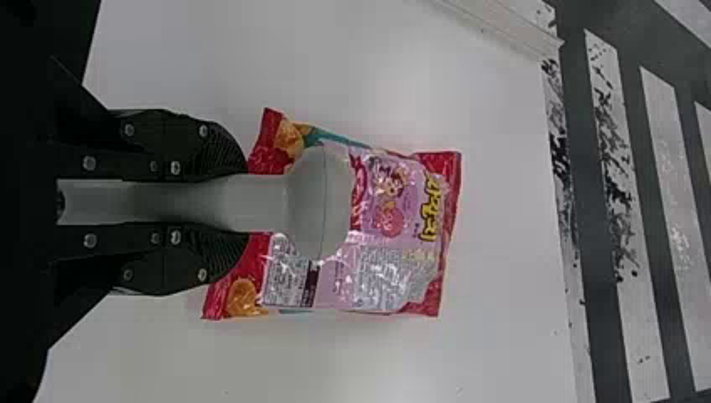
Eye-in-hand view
Give me the direct distance from pixel [331, 282] to the shiny snack bag seen at [389, 267].
A) 2.4 inches B) 1.6 inches
A
Say the depth of the shiny snack bag seen at [389, 267].
A) 7.2 inches B) 13.1 inches C) 4.0 inches
B
Which is farther away in this picture, pixel [661, 59] or pixel [205, 291]?
A) pixel [661, 59] B) pixel [205, 291]
A
